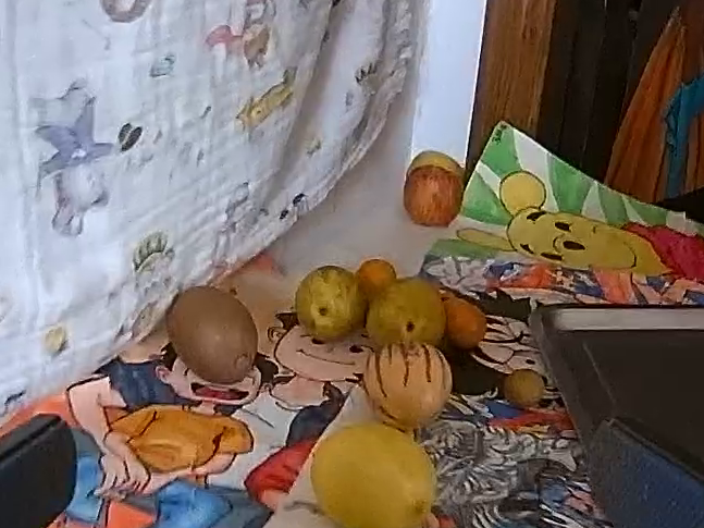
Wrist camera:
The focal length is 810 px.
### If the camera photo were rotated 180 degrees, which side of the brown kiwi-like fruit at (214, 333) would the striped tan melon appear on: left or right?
left

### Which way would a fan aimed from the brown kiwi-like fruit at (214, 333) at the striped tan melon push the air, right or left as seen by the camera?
right

